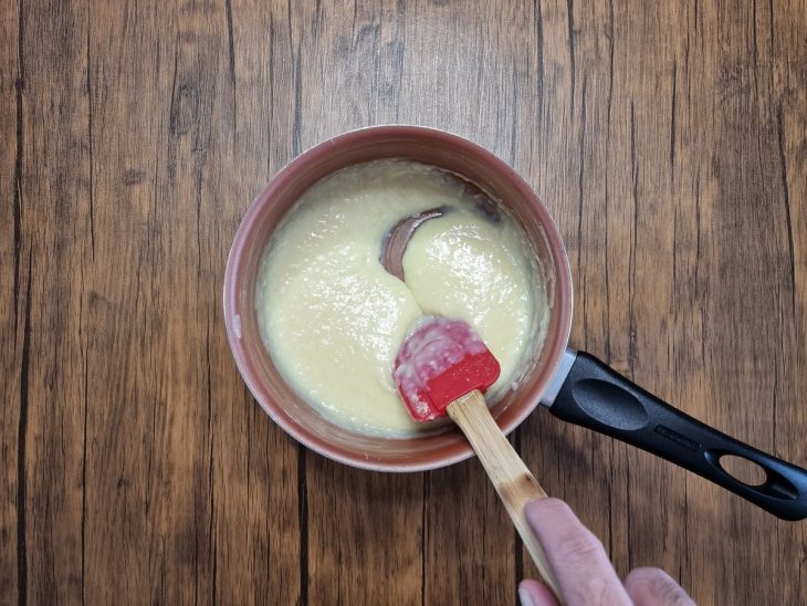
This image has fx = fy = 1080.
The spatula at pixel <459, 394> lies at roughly 50 cm from the camera.
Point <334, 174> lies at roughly 53 cm from the camera.
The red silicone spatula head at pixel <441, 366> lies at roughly 51 cm from the camera.
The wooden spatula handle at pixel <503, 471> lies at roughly 48 cm from the camera.
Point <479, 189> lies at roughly 54 cm from the camera.
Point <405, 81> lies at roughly 56 cm from the camera.
